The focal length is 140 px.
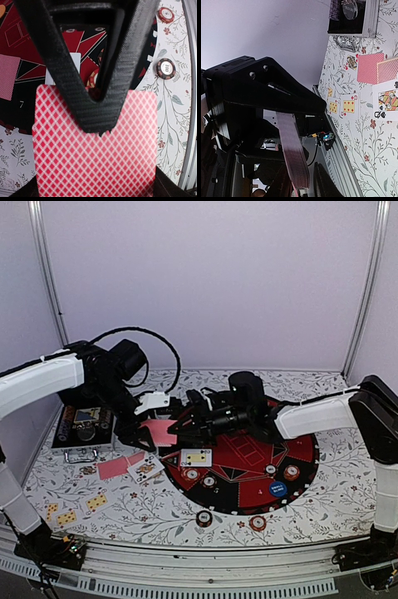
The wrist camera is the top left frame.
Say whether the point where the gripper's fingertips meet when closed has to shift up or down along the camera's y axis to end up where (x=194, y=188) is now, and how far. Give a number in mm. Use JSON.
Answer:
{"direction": "down", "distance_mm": 183}

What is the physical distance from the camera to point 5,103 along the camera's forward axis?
0.240m

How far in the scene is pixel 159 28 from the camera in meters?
0.252

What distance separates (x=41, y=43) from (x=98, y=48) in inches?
8.30

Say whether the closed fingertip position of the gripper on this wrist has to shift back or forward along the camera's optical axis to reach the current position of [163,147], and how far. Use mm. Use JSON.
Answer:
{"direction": "forward", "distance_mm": 155}

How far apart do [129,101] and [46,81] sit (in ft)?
0.684

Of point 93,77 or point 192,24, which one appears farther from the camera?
point 192,24

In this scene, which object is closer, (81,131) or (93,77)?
(81,131)

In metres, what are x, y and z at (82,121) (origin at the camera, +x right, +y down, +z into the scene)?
(-0.007, 0.010, 0.060)

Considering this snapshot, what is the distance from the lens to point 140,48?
56 millimetres

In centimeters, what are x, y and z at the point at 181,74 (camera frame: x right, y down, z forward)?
(17.3, -5.0, 25.2)

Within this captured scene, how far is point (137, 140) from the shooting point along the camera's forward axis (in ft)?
0.217

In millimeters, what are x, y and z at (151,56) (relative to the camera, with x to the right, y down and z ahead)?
(103, -80, 248)

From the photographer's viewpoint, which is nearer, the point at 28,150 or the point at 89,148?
the point at 89,148

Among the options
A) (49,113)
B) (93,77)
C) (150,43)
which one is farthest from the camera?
(150,43)

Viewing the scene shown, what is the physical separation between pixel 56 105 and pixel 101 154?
3.1 cm

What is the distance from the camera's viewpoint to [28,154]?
24.2 centimetres

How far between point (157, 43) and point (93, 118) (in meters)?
0.255

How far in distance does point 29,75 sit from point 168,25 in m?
0.307

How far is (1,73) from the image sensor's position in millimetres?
240

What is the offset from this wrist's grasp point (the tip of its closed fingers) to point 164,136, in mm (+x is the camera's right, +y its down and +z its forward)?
(129, 26, 155)

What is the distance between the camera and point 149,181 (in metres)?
0.064

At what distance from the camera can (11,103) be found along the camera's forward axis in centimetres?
24.0

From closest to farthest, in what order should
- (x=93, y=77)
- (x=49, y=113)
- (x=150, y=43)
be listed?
(x=49, y=113) < (x=93, y=77) < (x=150, y=43)

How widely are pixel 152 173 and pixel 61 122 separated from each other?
0.183 ft

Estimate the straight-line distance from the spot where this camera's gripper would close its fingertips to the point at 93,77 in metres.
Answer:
0.155

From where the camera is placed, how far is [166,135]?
9.83 inches
